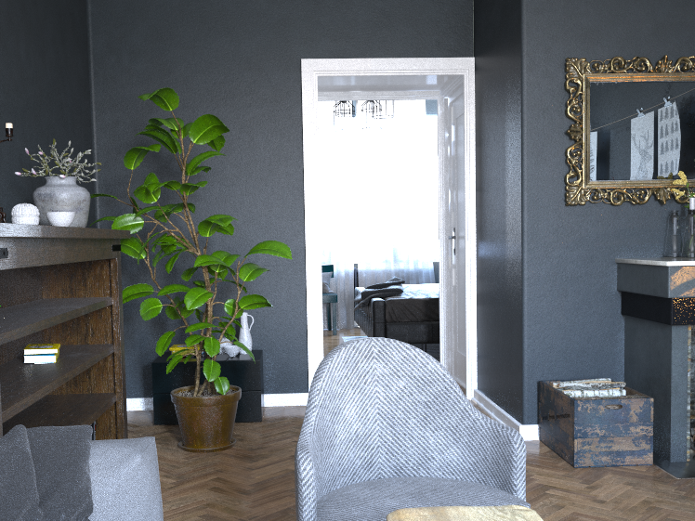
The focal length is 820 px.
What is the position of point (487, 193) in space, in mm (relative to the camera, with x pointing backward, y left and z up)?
(-5192, -873, 416)

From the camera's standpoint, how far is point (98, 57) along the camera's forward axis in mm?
5354

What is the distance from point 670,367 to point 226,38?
337cm

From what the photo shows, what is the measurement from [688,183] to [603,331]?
903 millimetres

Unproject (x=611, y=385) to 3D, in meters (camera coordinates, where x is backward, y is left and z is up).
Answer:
(-4.13, -1.32, -0.63)

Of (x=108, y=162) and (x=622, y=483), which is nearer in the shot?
(x=622, y=483)

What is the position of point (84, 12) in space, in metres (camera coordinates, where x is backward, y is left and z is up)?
(-5.25, 1.66, 1.56)

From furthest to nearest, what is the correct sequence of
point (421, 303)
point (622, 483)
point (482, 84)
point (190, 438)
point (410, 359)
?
point (421, 303)
point (482, 84)
point (190, 438)
point (622, 483)
point (410, 359)

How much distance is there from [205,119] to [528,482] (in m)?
2.37

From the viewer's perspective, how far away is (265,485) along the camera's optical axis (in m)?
3.68

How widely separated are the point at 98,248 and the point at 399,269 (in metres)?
6.73

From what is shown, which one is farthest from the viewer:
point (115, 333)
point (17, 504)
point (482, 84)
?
point (482, 84)

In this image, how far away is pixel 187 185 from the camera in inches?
168

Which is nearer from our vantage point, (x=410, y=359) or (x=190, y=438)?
(x=410, y=359)

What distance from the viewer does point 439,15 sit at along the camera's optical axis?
217 inches

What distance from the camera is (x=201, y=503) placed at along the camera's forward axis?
135 inches

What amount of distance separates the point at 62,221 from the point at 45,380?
69cm

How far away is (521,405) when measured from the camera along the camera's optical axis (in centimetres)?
448

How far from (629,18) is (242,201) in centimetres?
256

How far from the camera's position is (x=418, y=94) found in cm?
642

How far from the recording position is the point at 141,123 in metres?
5.38

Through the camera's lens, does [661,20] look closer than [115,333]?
No

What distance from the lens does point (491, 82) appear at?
198 inches
